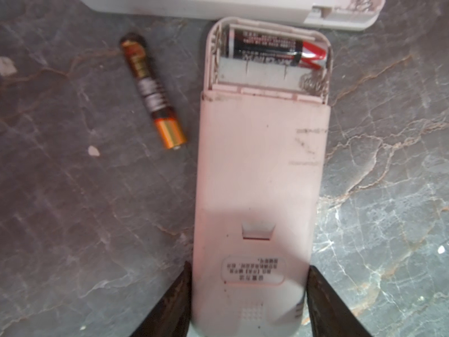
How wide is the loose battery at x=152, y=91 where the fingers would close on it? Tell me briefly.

The loose battery at x=152, y=91 measures 0.4 in across.

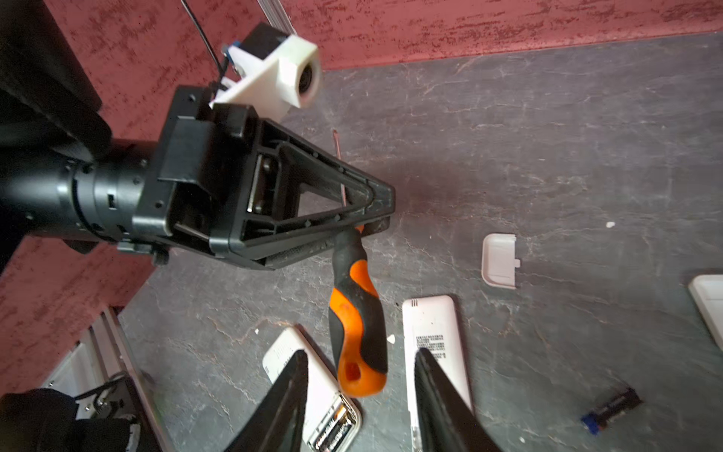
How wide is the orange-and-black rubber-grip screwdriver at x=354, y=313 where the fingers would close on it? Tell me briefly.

The orange-and-black rubber-grip screwdriver at x=354, y=313 measures 1.0 in across.

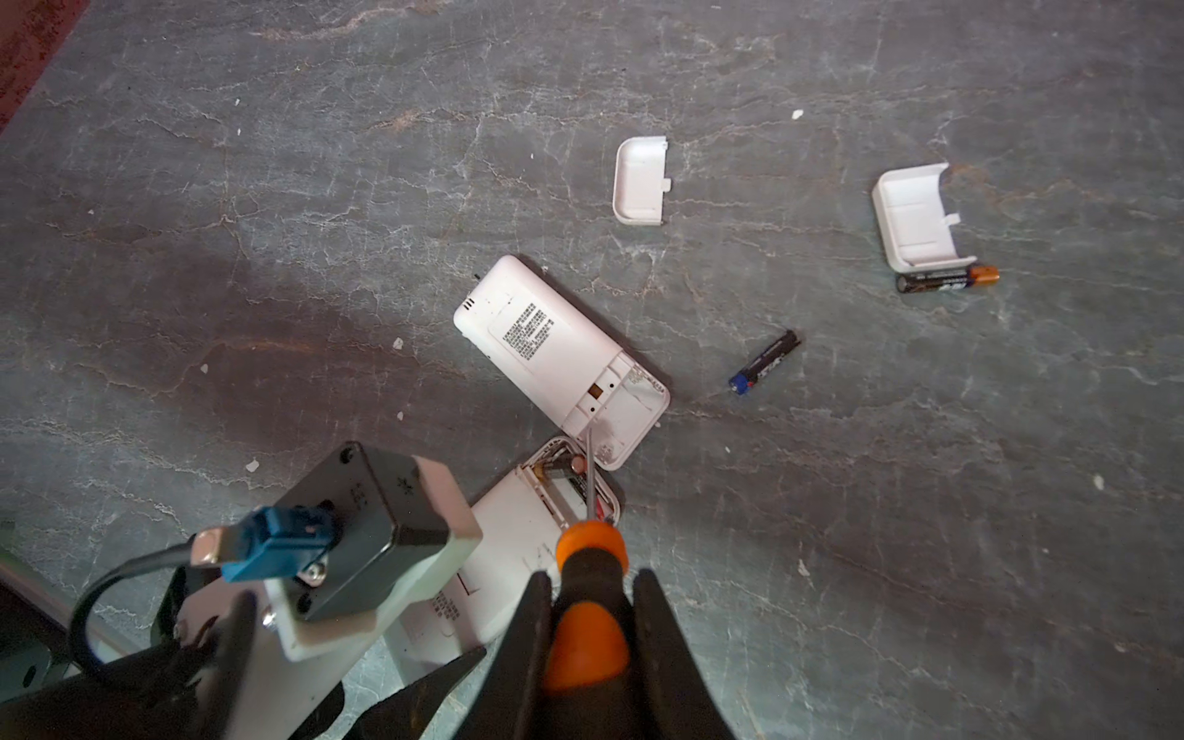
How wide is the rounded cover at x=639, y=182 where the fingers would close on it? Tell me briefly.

The rounded cover at x=639, y=182 measures 1.4 in across.

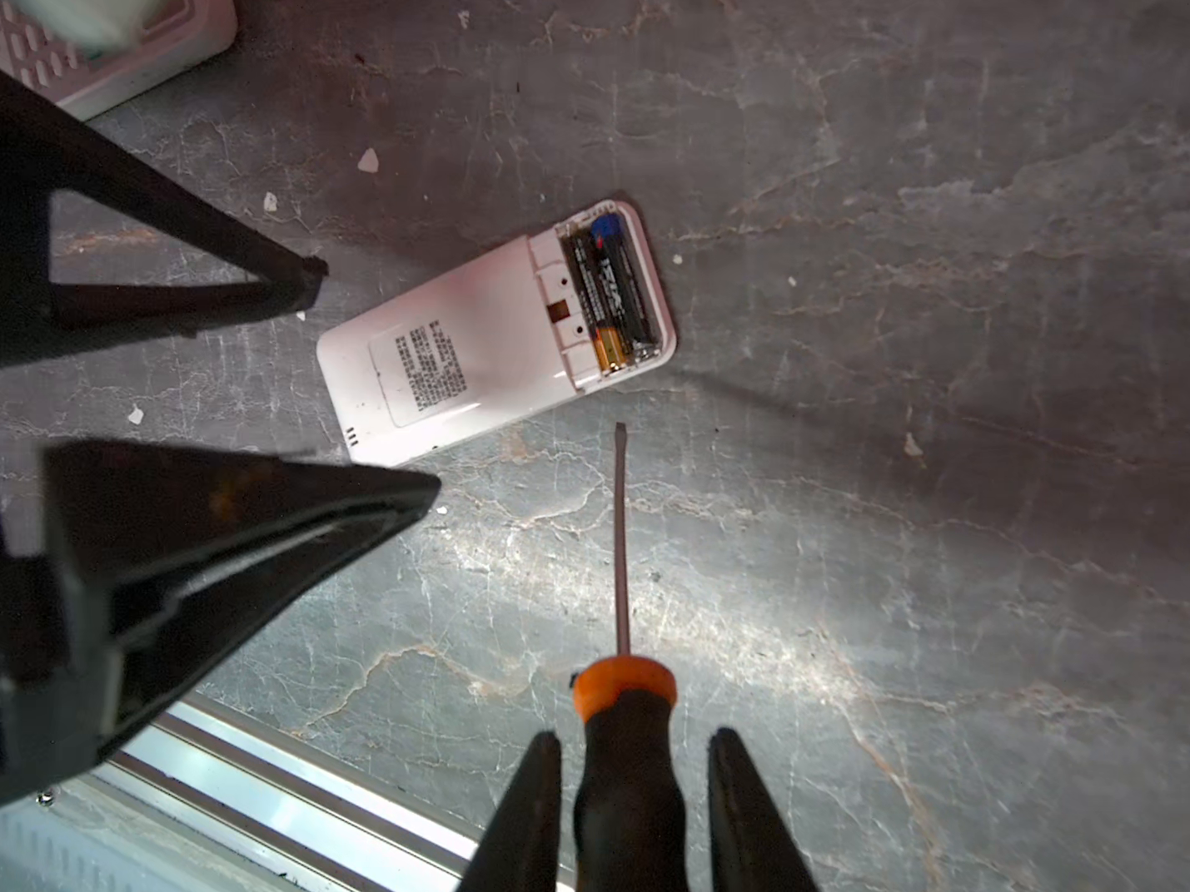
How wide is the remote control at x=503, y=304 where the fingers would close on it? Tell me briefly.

The remote control at x=503, y=304 measures 2.1 in across.

